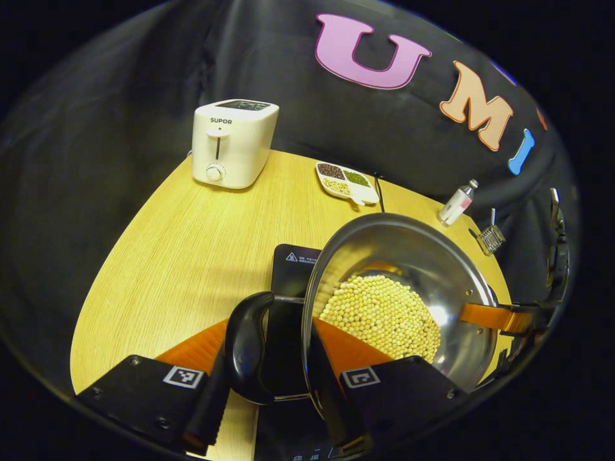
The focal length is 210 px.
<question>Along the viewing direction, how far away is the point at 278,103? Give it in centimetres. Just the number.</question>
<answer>49.4</answer>
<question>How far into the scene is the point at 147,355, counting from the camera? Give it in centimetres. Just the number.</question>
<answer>12.0</answer>
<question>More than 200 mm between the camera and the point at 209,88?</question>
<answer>yes</answer>
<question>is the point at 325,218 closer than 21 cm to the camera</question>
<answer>no</answer>
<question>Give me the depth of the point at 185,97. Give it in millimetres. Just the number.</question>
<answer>367</answer>
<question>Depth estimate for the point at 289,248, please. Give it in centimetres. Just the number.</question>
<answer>23.6</answer>
